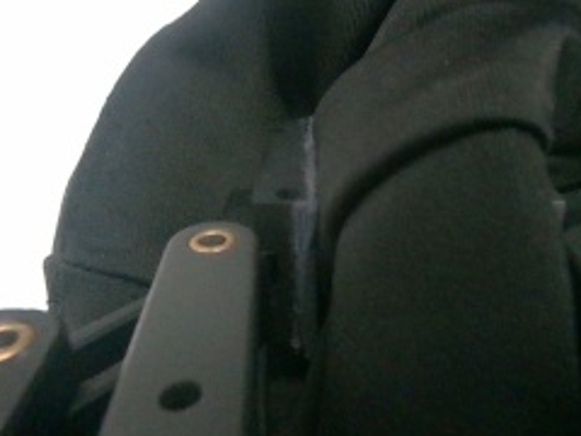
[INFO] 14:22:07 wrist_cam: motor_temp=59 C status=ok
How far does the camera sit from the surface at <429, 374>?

6.2 centimeters.

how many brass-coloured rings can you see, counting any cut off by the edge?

There are two brass-coloured rings.

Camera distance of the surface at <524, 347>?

6.0 centimeters.

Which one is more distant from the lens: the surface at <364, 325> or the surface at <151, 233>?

The surface at <151, 233>.

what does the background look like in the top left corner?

Plain bright white

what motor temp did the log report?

59 C

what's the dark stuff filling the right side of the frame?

Folded black fabric

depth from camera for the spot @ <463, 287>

6.4 centimeters.

